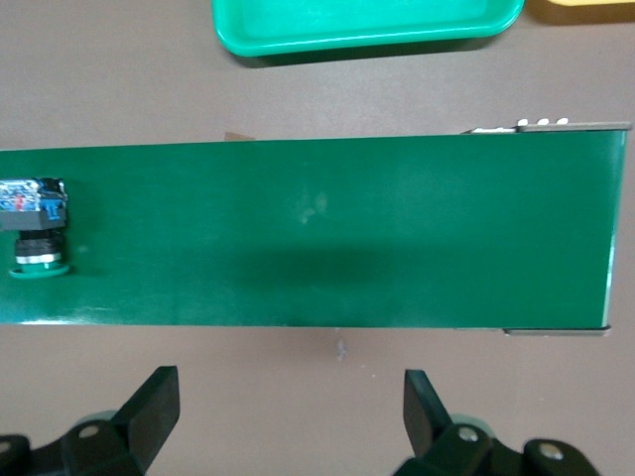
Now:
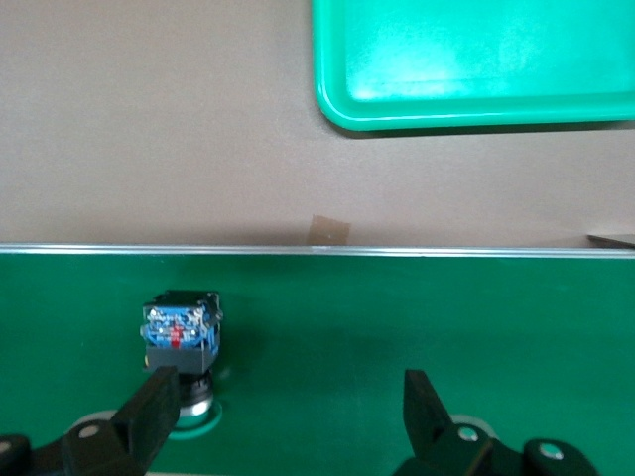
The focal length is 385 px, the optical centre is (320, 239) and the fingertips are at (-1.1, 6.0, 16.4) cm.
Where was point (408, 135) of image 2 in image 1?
[296, 62]
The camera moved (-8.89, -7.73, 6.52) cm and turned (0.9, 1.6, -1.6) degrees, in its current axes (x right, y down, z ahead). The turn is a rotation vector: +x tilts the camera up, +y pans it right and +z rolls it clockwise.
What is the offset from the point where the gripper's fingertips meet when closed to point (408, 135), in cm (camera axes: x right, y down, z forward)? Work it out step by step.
In image 1: (296, 62)
Lens distortion: small
Corrected for the turn = (296, 62) rotated by (-0.9, -1.6, 1.6) degrees = (290, 68)
Parallax in x = 290 - 408 = -118 px
Pixels from centre = 290 - 320 = -30 px
Depth = (focal length · move right - pixels from centre · move ahead) / parallax = (385 · (-8.89) - (-30) · 6.52) / (-118) = (-3422.65 - (-195.6)) / (-118) = -3227.05 / (-118) = 27.3 cm
Right of the camera = (x - centre x) · depth / focal length = (408 - 320) · 27.3 / 385 = 6.2 cm
Down from the camera = (y - centre y) · depth / focal length = (135 - 239) · 27.3 / 385 = -7.4 cm
Offset = (right, down, depth) - fingertips = (6.2, -7.4, 27.3) - (-1.1, 6.0, 16.4) = (7.3, -13.4, 10.9) cm
Is that point where the fingertips would close? no
